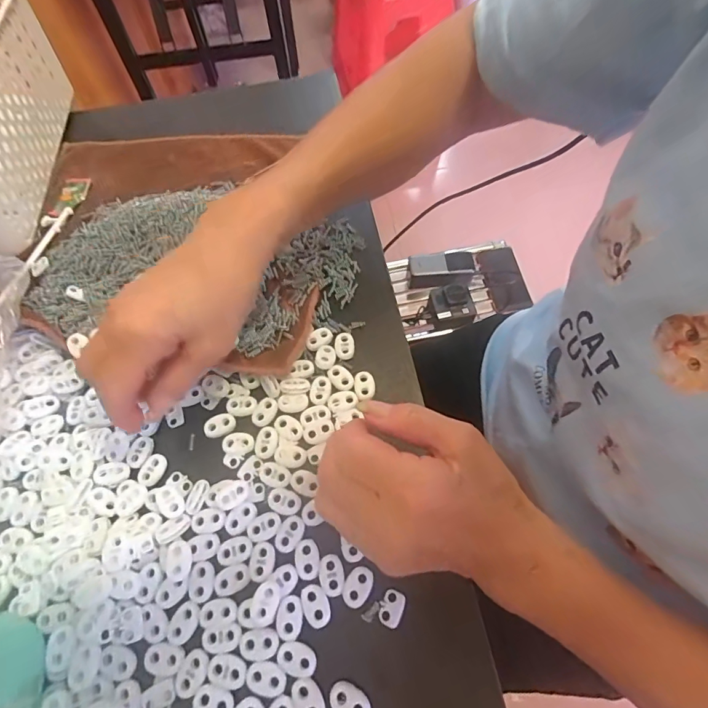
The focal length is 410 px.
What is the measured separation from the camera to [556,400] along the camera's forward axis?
0.315m

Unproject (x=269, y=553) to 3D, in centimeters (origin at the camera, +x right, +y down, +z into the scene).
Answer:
(-5.4, 12.6, 26.2)

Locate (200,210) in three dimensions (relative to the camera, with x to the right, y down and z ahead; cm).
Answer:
(-14.4, -13.5, 37.9)

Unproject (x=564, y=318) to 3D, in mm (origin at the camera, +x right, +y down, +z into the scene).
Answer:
(148, -25, 293)

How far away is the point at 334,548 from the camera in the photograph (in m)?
0.264

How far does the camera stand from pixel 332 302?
1.133 ft

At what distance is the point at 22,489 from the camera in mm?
286

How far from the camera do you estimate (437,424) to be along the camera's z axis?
0.748ft

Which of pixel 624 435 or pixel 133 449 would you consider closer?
pixel 624 435

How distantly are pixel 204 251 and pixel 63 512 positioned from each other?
0.647 feet

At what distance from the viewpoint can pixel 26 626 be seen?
24.2 centimetres

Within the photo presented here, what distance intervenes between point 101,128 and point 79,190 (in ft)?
0.381

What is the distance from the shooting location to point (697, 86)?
20.2 centimetres

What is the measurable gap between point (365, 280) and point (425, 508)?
0.206m

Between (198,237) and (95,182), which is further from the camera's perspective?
(95,182)

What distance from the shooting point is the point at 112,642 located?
0.243 metres

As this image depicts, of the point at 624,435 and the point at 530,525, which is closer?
the point at 530,525

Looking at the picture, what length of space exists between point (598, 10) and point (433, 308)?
60.9cm

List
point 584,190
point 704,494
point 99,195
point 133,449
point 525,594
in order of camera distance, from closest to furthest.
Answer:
point 704,494 → point 525,594 → point 133,449 → point 99,195 → point 584,190

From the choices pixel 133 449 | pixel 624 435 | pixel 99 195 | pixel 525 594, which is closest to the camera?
pixel 525 594

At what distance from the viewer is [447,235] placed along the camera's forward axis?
103.0cm

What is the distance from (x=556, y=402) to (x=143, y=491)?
30.2 centimetres

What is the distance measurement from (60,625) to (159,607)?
57mm
